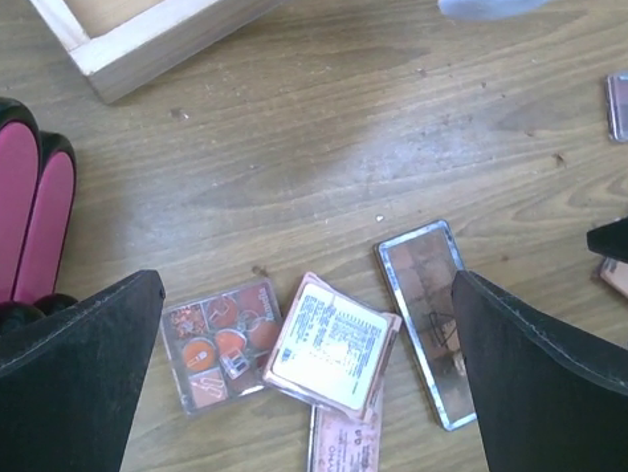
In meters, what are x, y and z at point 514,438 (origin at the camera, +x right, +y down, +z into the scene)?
(0.040, 0.040, 0.102)

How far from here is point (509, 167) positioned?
363 mm

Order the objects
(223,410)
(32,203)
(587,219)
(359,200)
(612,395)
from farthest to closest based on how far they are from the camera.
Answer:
(587,219)
(359,200)
(223,410)
(32,203)
(612,395)

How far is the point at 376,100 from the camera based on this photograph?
35.0 cm

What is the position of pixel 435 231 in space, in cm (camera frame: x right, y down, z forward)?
(8.0, -0.3, 33.9)

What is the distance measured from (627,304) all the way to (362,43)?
26.8 cm

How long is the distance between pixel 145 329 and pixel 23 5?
0.913 ft

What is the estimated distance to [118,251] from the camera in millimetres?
318

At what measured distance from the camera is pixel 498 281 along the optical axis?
356 mm

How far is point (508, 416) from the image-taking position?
106mm

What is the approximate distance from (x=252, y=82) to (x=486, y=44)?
17.2 centimetres

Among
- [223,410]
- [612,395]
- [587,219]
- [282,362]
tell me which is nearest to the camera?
[612,395]

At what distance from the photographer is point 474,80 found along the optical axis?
36.3 cm

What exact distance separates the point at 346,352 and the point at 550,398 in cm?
23.2

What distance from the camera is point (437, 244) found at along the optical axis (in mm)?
339

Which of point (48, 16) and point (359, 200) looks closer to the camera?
point (48, 16)

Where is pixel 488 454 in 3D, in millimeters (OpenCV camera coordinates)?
(41, 51, 121)

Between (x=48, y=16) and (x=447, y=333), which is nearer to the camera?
(x=48, y=16)

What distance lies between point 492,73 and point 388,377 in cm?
22.5

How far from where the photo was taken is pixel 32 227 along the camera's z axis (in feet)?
0.83

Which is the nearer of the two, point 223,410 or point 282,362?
point 282,362

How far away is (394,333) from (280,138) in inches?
5.69

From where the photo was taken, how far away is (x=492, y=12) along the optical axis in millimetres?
178
